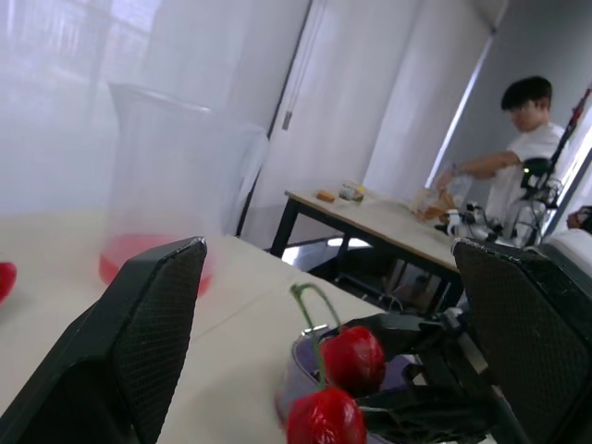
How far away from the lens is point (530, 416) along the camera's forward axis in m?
0.070

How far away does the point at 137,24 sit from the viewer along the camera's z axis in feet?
2.597

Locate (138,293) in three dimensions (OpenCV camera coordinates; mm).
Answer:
(-29, 13, 66)

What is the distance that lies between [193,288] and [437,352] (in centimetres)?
14.6

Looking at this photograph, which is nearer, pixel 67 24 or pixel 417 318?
pixel 417 318

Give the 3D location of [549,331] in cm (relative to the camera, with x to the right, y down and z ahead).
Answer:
(4.5, 1.9, 6.4)

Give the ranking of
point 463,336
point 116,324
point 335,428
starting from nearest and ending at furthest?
1. point 116,324
2. point 335,428
3. point 463,336

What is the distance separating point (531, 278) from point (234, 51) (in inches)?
45.02

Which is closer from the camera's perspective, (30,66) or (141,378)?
(141,378)

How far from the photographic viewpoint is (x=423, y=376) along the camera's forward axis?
19.0 cm

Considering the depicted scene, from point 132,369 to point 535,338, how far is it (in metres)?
0.073

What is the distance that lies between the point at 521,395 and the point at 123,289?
8.1 centimetres

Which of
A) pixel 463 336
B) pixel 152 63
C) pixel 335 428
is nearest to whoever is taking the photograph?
pixel 335 428

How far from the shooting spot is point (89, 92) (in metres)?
0.753

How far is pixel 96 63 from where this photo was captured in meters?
0.746

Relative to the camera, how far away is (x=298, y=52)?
1.326 meters

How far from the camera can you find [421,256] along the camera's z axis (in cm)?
125.4

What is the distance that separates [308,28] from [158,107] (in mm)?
1089

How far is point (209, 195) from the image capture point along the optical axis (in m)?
0.479

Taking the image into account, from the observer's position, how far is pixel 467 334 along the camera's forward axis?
17.5 cm

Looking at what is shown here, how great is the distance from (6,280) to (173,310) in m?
0.372

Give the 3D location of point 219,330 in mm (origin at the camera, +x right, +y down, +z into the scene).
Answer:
(-101, 141, 473)

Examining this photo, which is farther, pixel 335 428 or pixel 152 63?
pixel 152 63
